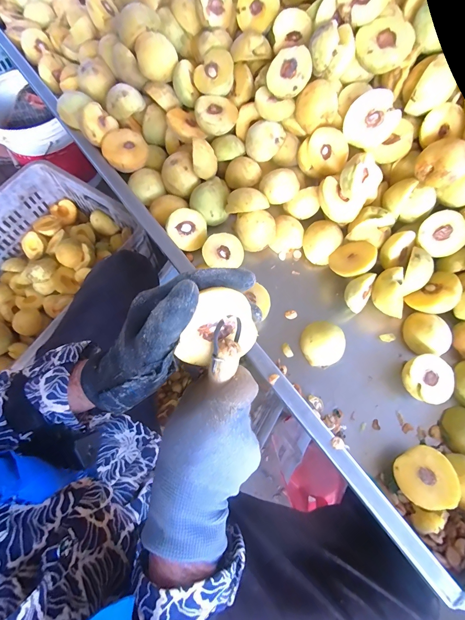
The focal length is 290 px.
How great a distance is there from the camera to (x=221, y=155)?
1.575ft

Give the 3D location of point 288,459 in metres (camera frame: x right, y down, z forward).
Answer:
(0.104, 0.278, 0.538)

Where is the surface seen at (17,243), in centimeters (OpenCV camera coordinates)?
(-55.8, -17.3, 75.2)

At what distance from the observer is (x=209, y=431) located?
0.664 ft

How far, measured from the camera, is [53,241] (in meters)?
0.732

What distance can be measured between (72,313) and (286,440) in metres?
0.463

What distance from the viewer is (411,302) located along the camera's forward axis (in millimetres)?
432

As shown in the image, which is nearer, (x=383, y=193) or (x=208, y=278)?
(x=208, y=278)

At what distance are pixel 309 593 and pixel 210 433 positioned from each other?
294 millimetres

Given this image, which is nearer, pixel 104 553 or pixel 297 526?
pixel 104 553

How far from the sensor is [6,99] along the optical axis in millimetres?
806

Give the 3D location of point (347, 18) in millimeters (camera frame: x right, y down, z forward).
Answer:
(158, -403, 400)

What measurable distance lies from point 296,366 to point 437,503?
0.217m

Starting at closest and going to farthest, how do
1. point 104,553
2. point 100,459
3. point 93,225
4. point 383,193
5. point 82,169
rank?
point 104,553 < point 100,459 < point 383,193 < point 93,225 < point 82,169

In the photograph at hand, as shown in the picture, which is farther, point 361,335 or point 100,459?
point 361,335

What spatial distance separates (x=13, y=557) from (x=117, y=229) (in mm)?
662

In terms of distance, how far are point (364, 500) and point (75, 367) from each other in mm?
342

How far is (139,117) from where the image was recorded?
508 mm

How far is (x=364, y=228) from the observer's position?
0.436 metres

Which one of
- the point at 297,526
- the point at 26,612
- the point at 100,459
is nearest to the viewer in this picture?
the point at 26,612

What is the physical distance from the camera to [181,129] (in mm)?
467

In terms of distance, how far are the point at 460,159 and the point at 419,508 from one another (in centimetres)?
44.7

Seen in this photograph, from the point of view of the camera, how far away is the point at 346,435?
0.393 metres
